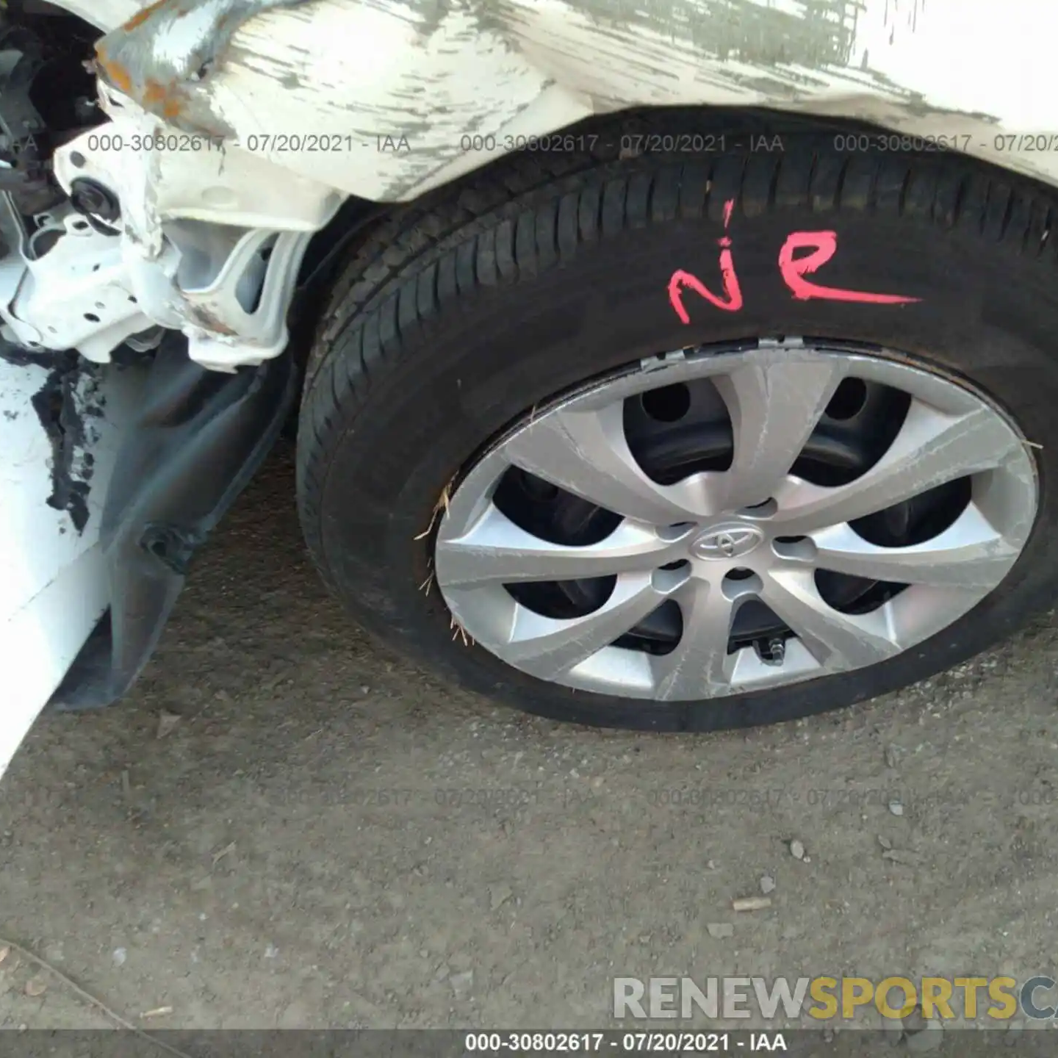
From where this photo was taken, how far away is the wheel spoke seen at (902,469)? Use a full sentence.
=> The depth of the wheel spoke seen at (902,469) is 41 inches.
What's the distance to the silver alloy wheel from the camera position? Use a full sentence.
=> Looking through the camera, the silver alloy wheel is about 43 inches away.
What's the camera depth reading for the black tire? Use a full sentence.
=> The distance between the camera and the black tire comes out to 36 inches.
How far is the black plastic inner fender liner seen at (172,504) from me, looking through this camera? Use a full sentence.
=> Measured from the camera, the black plastic inner fender liner seen at (172,504) is 43 inches away.
Find the depth of the spot at pixel (594,774). Use a full sentence.
=> From the lens, the spot at pixel (594,774) is about 51 inches away.
